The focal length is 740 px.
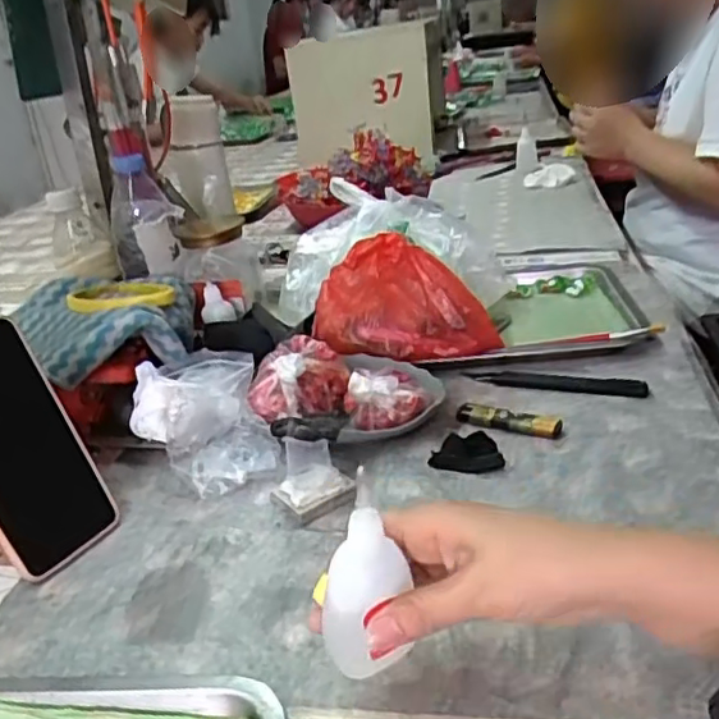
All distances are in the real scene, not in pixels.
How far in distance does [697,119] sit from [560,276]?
0.444 metres

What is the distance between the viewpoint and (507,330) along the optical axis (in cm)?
70.9

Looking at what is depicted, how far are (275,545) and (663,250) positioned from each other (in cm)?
94.3

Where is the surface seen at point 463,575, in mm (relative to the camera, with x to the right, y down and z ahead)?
(44, 92, 311)

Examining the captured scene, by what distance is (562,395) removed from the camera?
59.6 centimetres

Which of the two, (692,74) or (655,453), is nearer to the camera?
(655,453)

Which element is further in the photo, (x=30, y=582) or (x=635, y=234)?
(x=635, y=234)

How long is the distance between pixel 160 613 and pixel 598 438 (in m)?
0.327

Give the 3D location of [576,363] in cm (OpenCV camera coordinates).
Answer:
(18.6, 0.4, 63.5)

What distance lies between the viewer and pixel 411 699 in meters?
0.354

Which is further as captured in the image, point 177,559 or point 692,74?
point 692,74

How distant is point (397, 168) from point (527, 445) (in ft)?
2.260

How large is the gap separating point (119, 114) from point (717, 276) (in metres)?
0.863

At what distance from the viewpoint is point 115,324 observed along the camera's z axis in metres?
0.576

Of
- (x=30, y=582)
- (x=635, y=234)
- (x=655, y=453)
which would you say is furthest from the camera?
(x=635, y=234)

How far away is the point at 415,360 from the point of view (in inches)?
25.37

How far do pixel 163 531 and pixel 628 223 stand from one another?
101.7 cm

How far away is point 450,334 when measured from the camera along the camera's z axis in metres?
0.640

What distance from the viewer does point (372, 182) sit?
1107mm

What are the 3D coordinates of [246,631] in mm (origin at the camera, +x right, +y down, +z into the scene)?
(-64, 154, 408)

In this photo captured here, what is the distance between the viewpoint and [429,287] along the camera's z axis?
0.641m

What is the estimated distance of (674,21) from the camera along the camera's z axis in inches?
57.61

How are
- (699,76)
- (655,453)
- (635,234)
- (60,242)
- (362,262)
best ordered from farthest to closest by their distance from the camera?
(635,234) > (699,76) > (60,242) > (362,262) > (655,453)
